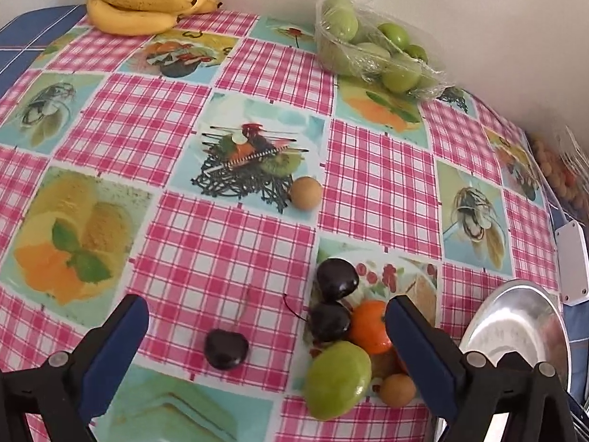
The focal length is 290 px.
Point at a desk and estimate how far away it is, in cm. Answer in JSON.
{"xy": [219, 241], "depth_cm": 21.2}
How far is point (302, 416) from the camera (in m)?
0.163
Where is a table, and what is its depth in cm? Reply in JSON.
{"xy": [247, 241], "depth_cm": 21.5}
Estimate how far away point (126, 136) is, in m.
0.242
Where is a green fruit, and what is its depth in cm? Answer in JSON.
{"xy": [338, 380], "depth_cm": 15.0}
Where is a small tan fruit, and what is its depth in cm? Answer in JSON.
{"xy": [306, 193], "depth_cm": 21.9}
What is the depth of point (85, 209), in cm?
20.6
